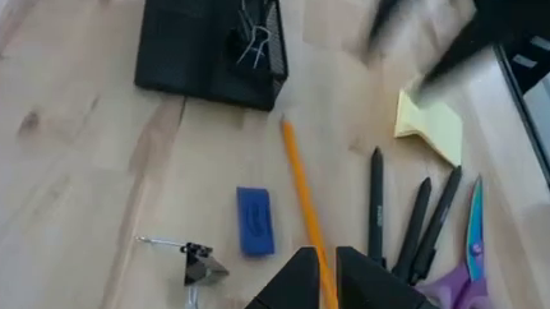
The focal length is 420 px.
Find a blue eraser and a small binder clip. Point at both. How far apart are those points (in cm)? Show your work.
Blue eraser: at (255, 220), depth: about 26.3 cm
Small binder clip: at (195, 266), depth: about 21.3 cm
Gap in the image plane: about 3.4 cm
Depth gap = 26.3 - 21.3 = 5.0 cm
Straight-line distance = sqrt(gap in the image plane^2 + depth gap^2) = sqrt(3.4^2 + 5.0^2) = 6.0 cm
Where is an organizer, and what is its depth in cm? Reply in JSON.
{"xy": [203, 30], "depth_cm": 33.5}
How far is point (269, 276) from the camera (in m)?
0.253
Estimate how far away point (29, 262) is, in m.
0.208
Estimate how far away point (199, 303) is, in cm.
22.8
